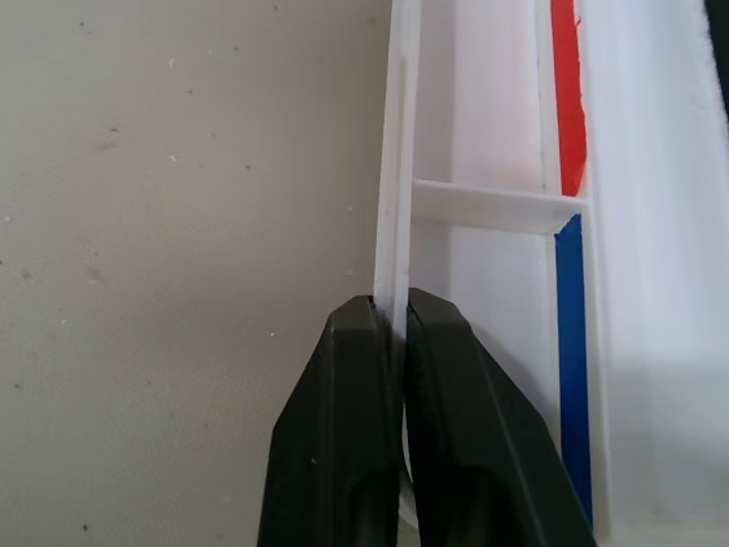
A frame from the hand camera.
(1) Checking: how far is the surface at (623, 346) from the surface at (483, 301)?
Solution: 2.9 cm
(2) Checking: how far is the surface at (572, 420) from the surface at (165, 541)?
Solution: 7.9 cm
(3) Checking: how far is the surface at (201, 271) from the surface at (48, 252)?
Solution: 3.4 cm
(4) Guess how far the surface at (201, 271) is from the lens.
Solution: 10.8 cm
